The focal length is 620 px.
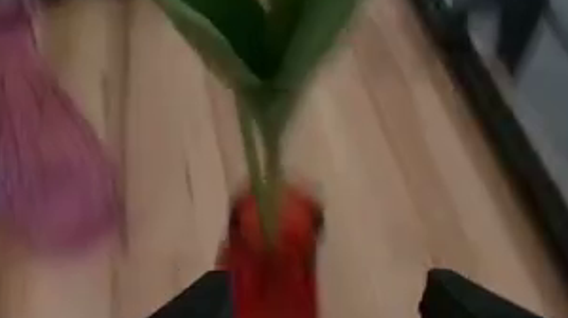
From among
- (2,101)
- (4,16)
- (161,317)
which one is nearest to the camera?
(161,317)

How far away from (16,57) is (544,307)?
0.960 feet

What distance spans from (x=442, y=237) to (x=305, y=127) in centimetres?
11.4

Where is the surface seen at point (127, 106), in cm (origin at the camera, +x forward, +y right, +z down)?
(40.7, -10.3, -3.4)

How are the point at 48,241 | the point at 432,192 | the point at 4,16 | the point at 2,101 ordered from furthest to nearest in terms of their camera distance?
the point at 432,192, the point at 48,241, the point at 2,101, the point at 4,16

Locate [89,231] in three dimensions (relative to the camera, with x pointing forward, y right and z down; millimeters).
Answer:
(324, -104, 39)

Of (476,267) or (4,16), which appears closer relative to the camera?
(4,16)

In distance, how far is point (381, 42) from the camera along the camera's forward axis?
0.47 meters

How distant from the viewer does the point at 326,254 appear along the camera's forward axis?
0.34m

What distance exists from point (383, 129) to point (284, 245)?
20.5 cm

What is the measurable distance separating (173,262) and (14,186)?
0.298 ft

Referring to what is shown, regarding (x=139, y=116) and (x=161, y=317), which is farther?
(x=139, y=116)

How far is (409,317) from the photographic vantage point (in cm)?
32.2

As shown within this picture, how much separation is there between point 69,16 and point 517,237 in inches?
13.83

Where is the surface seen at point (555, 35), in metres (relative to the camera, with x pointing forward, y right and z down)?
(1.929, 0.843, -0.383)

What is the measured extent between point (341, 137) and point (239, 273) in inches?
7.25

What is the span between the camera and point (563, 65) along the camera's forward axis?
1.83 m

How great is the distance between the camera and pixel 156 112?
1.334ft

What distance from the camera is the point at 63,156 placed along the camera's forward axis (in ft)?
0.97

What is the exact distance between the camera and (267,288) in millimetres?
240

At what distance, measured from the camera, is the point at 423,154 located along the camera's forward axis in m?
0.40

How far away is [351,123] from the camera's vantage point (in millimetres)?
414

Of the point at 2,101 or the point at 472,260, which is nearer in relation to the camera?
the point at 2,101
